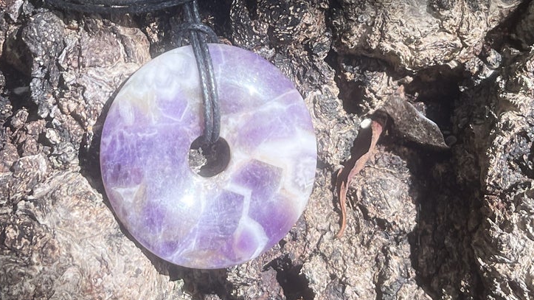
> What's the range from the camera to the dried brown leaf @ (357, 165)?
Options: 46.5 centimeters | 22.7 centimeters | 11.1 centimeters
22.7 centimeters
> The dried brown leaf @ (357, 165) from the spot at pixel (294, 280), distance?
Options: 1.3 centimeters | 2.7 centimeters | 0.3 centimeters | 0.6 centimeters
2.7 centimeters
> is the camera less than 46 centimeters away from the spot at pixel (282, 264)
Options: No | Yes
Yes
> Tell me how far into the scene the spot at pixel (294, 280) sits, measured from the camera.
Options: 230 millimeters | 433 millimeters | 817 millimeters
230 millimeters
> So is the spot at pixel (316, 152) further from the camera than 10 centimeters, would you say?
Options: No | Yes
Yes
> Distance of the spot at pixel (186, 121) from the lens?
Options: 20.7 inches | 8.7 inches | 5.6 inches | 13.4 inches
8.7 inches
